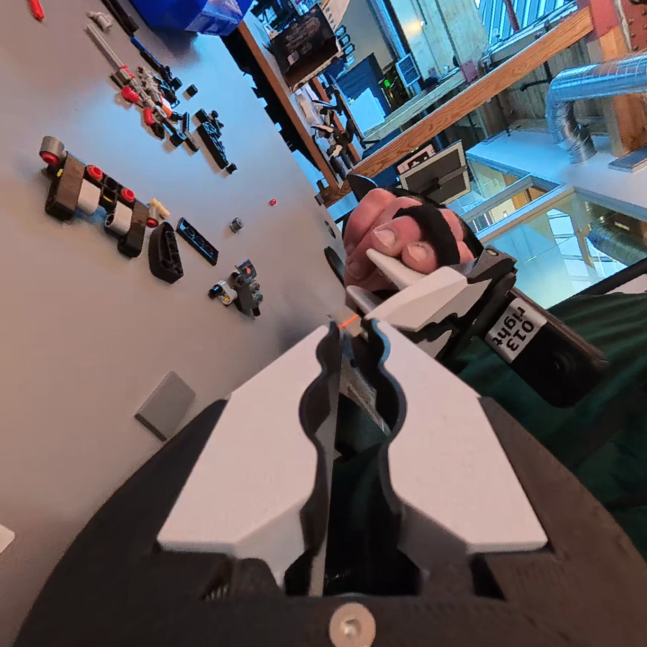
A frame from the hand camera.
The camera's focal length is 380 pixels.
Guess how far the spot at pixel <633, 101> is from the lens. [inches] A rough figure will do. -> 140 inches.
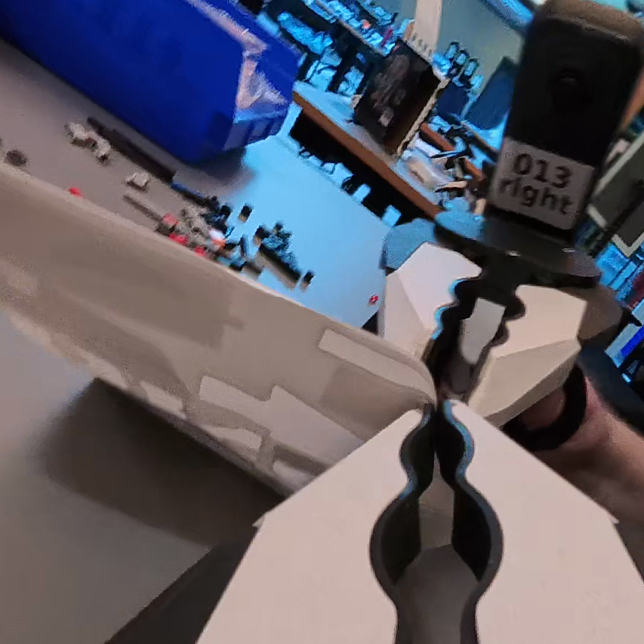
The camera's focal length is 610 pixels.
Guess how far the spot at pixel <168, 318> is from the lens. [inches] A rough figure will do. -> 6 inches.
